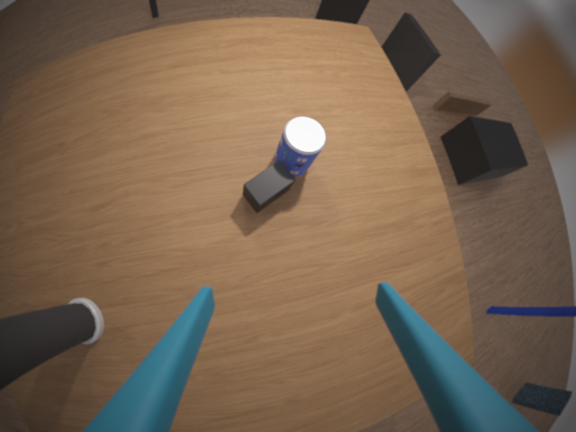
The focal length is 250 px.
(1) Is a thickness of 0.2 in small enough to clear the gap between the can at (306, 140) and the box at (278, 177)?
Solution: yep
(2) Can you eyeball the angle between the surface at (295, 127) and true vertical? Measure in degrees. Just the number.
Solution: 90
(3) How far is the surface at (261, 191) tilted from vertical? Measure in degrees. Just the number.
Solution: 90
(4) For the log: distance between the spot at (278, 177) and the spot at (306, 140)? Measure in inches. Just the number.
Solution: 3.1
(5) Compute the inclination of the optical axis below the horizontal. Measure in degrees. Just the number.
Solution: 73
